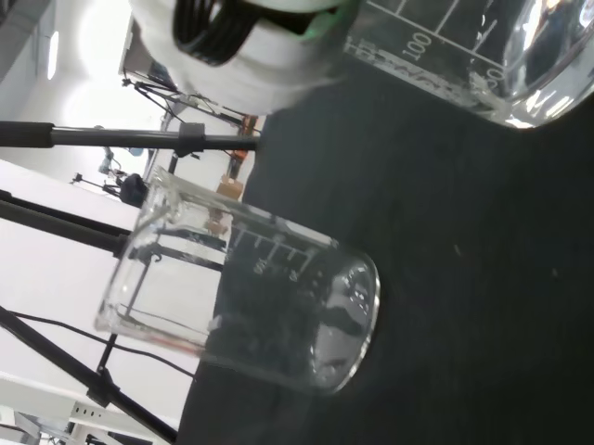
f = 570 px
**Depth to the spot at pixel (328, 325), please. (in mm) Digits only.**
225

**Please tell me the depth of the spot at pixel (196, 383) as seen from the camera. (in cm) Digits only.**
49.5

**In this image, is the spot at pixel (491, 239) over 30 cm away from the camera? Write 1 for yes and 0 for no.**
0

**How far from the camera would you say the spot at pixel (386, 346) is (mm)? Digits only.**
207

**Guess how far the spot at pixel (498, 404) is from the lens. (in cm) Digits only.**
14.4

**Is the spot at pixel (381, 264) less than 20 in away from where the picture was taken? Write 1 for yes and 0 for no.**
1

